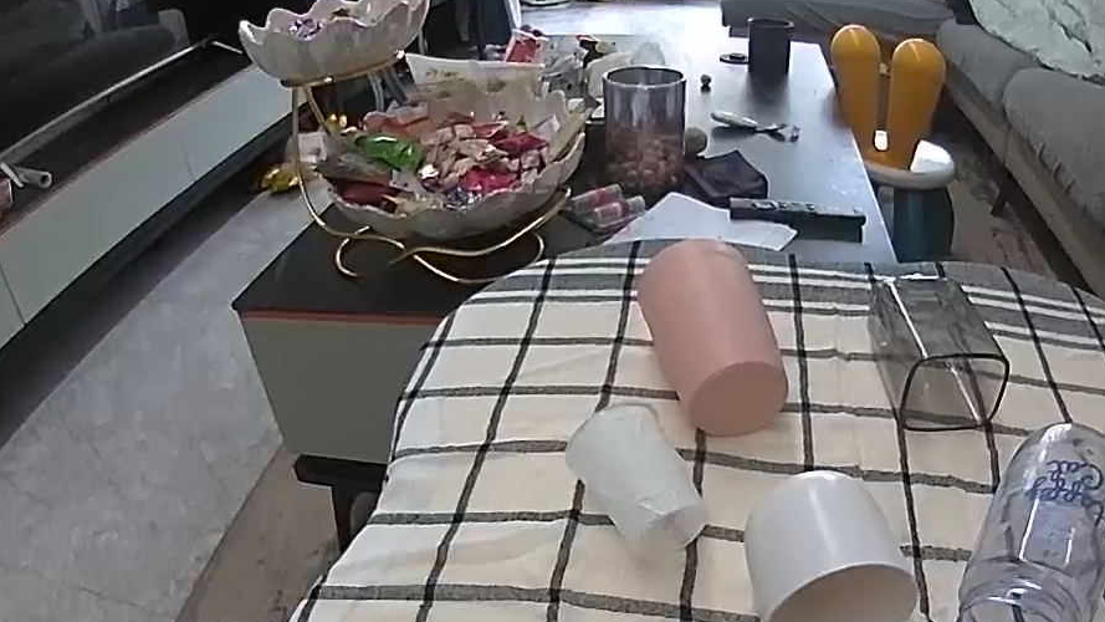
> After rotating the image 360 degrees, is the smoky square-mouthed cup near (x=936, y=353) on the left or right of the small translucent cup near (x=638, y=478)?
right
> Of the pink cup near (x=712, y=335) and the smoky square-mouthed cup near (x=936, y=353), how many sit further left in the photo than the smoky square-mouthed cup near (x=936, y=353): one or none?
one
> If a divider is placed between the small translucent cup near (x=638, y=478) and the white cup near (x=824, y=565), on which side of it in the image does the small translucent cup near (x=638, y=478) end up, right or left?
left
